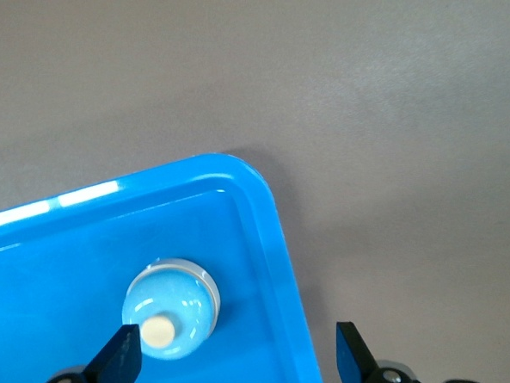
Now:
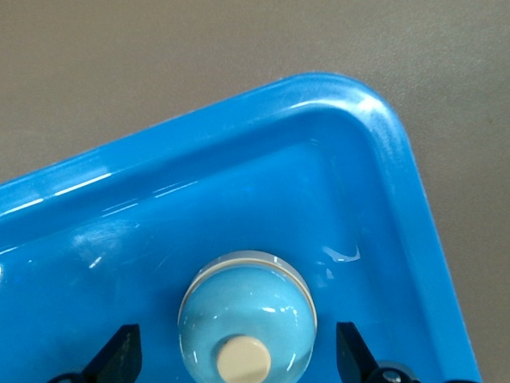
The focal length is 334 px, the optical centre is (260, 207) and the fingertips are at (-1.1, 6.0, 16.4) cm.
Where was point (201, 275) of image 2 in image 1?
[143, 273]
